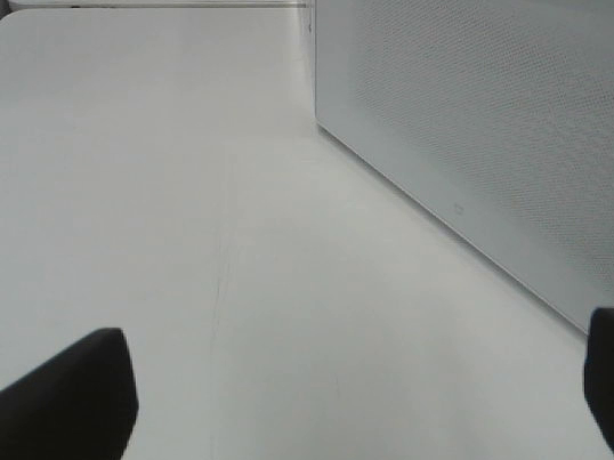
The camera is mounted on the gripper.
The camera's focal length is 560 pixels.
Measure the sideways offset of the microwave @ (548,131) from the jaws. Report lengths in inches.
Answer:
4.4 inches to the right
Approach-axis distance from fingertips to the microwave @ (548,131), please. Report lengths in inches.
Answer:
8.9 inches
